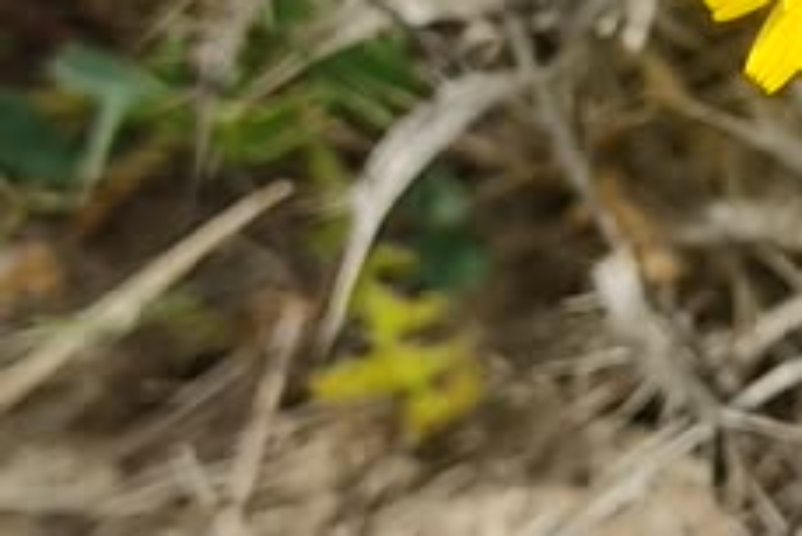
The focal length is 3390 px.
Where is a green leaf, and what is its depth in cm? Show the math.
Pixel: (106, 99)
Edges: (99, 50), (103, 173)
Size in the image = sqrt((103 - 99)^2 + (173 - 50)^2) = 123 px
Actual size ≈ 1.1 cm
Depth = focal length * actual size / size in the image = 3390 * 1.1 / 123 = 30.3 cm
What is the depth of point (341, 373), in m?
0.29
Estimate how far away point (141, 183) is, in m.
0.31
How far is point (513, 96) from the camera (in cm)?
29.2
